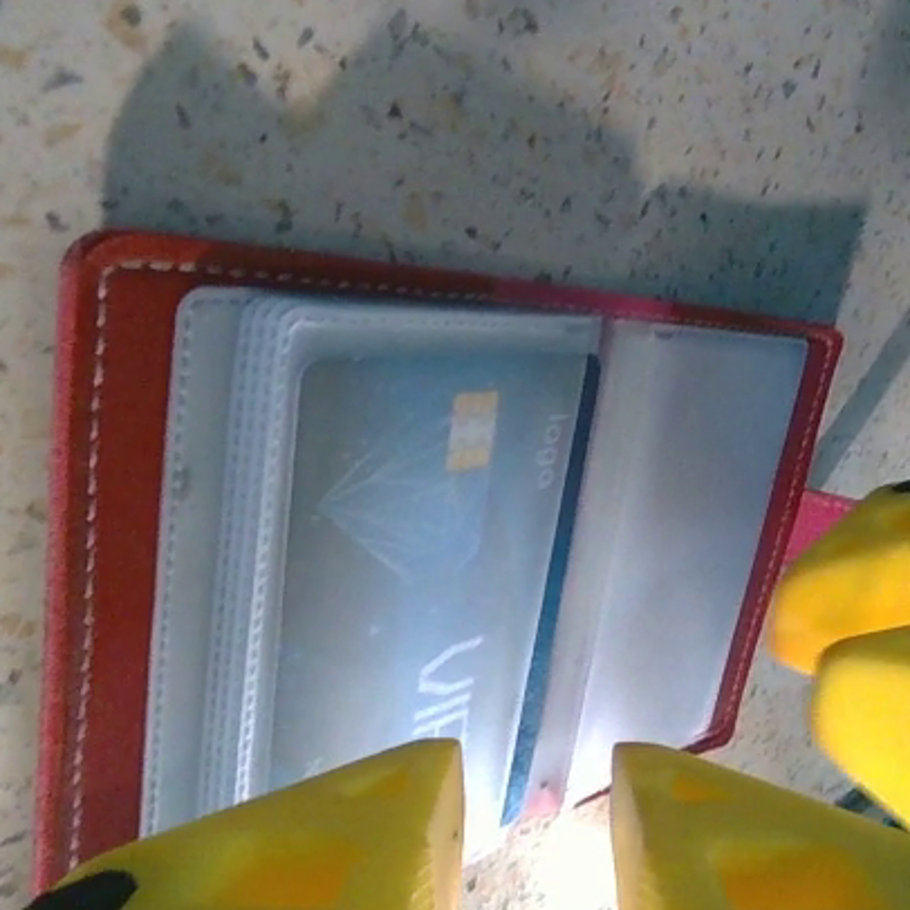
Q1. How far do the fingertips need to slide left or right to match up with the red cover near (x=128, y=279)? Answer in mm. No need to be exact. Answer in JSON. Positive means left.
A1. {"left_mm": 41}

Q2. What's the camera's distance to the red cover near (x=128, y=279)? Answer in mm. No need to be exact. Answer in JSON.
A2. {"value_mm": 86}

